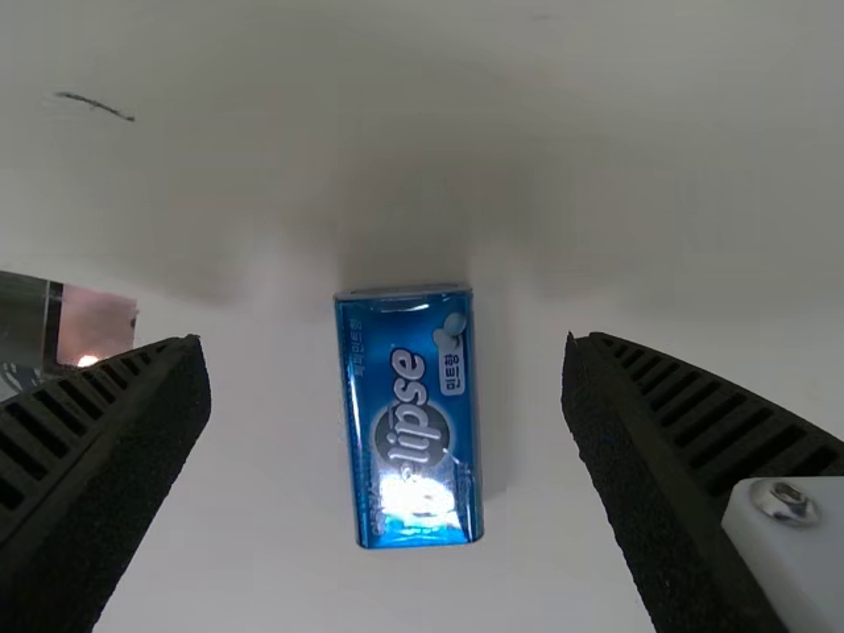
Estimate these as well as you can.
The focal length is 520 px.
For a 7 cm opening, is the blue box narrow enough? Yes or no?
yes
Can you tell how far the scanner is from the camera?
The scanner sits about 16.5 cm away.
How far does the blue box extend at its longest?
That's around 7.5 cm.
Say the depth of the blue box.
Roughly 14.7 cm from the viewpoint.
